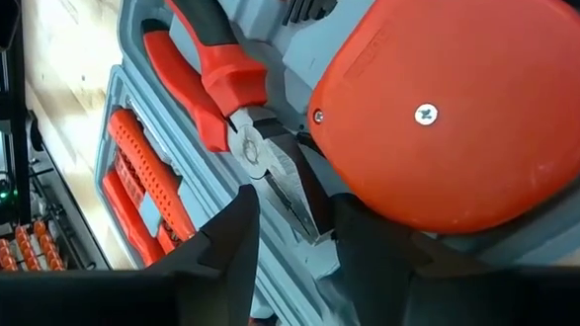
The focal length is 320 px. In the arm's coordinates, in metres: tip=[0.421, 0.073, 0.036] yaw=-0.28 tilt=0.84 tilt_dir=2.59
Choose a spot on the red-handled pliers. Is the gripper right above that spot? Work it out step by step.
Red-handled pliers: pixel (294, 189)
Where the gripper would land: (299, 204)
Offset right in the image ≈ 0.005 m
Offset up in the image ≈ 0.008 m
Image right, in the arm's axes = (cos(yaw), sin(yaw)) = (cos(-0.28), sin(-0.28)) = (0.961, -0.276)
Image up, in the arm's axes = (-sin(yaw), cos(yaw)) = (0.276, 0.961)
Move = offset right * image right + offset up * image up = 0.005 * (0.961, -0.276) + 0.008 * (0.276, 0.961) = (0.007, 0.006) m
Target = tip + move = (0.421, 0.073) + (0.007, 0.006) = (0.428, 0.079) m
Length of the move = sqrt(0.007^2 + 0.006^2) = 0.009 m
Lined up (within 0.02 m)? 0.009 < 0.02, so yes
